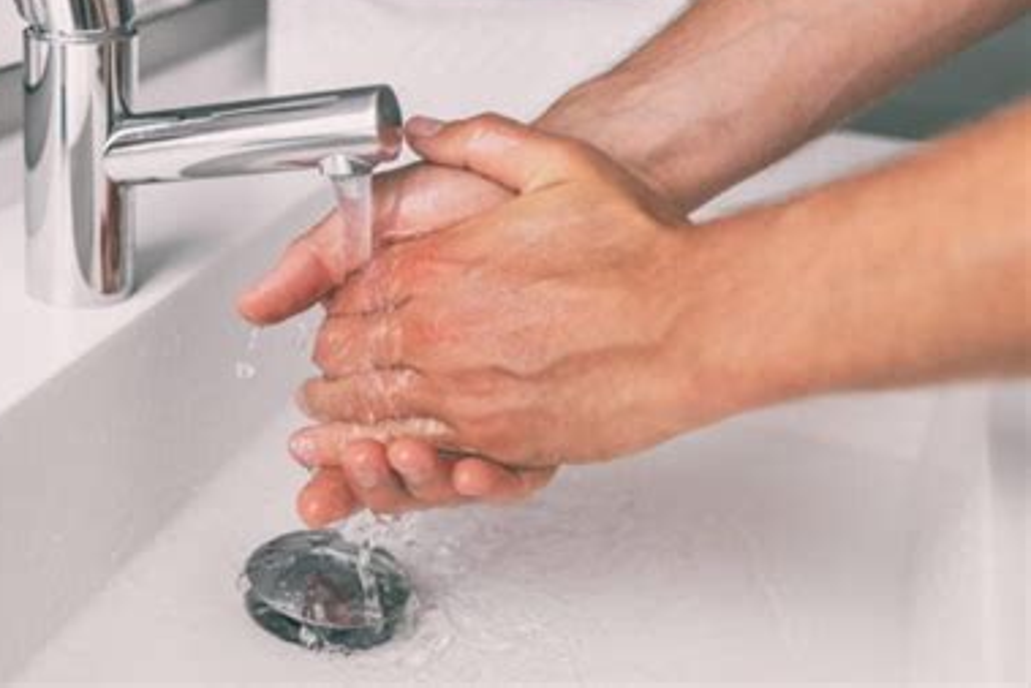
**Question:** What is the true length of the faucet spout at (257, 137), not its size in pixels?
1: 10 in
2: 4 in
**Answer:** 2

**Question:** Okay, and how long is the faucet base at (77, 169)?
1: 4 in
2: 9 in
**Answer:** 1

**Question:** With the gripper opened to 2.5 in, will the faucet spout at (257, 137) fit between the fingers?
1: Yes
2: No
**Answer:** 1

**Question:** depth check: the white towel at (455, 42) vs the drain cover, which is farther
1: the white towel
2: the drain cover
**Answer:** 1

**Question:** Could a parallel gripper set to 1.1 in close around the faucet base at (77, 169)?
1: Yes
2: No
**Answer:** 2

